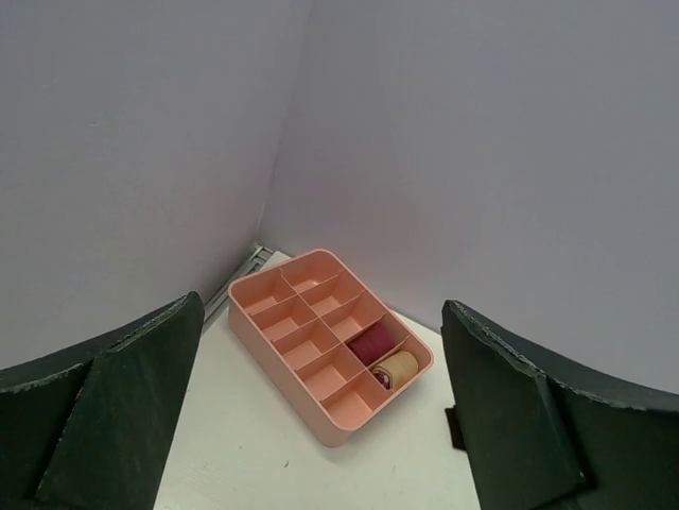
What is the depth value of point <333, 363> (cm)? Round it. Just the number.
71
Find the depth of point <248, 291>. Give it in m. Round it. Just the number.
0.71
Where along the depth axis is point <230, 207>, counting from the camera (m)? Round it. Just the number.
0.68
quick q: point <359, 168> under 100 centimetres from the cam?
Yes
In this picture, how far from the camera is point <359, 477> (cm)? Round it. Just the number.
61
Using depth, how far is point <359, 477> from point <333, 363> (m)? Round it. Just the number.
0.18
